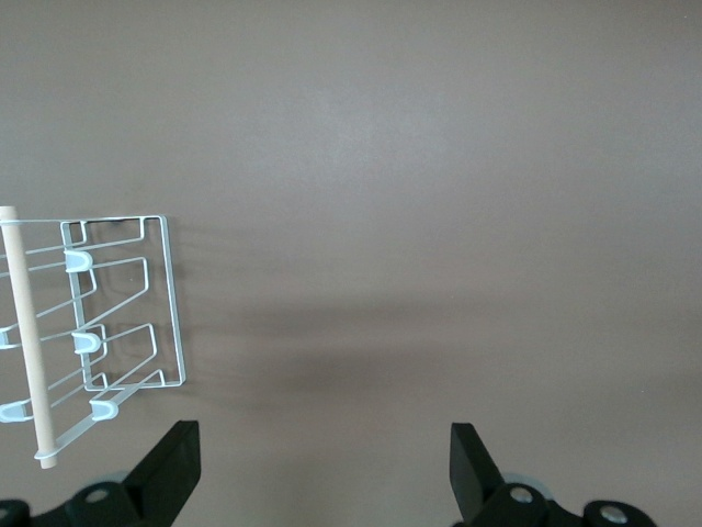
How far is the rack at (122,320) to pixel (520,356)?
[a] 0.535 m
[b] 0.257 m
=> a
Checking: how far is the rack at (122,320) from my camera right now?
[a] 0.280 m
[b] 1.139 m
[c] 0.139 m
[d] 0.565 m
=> d
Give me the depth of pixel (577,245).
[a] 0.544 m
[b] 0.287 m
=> a
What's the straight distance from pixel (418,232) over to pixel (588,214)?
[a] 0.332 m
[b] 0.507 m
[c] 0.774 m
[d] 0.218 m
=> d
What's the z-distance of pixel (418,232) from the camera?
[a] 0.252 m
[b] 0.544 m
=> b
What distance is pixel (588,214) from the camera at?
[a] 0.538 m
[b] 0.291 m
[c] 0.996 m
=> a
